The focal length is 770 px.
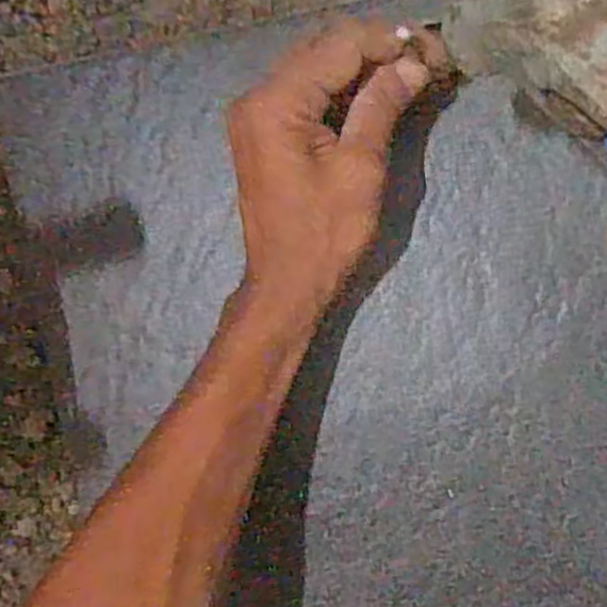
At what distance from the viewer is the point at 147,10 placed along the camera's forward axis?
0.45 metres

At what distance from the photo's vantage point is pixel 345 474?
0.43m

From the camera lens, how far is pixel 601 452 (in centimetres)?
40.3

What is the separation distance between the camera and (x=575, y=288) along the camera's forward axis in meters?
0.40

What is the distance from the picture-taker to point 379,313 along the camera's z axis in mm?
422

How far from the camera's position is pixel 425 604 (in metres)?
0.42

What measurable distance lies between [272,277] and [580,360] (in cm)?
17.3

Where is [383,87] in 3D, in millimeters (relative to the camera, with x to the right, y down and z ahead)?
(38, -97, 362)

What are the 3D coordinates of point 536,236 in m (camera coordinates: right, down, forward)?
(0.124, -0.035, 0.407)

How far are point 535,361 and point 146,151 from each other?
9.58 inches

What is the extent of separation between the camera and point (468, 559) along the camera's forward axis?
41.7 centimetres

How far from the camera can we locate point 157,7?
448mm

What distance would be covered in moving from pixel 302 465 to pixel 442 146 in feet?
0.62

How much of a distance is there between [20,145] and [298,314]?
0.21 metres

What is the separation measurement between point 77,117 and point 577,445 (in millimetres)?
332

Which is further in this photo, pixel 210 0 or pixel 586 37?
pixel 210 0

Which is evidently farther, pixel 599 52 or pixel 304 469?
pixel 304 469

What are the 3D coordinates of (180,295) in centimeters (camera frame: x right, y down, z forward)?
(-6.7, -0.3, 44.2)

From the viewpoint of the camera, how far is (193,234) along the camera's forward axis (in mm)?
441

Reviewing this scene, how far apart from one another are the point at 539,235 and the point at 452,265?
0.05 m
